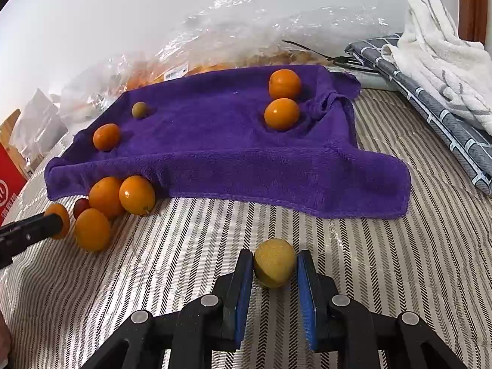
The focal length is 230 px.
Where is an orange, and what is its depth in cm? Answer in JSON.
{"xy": [281, 113], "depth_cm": 20.4}
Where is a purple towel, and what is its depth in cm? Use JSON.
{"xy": [205, 141], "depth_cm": 22.1}
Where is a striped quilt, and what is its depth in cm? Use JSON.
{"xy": [155, 263], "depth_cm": 13.8}
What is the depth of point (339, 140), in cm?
15.1
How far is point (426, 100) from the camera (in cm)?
19.2
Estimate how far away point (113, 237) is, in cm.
15.5
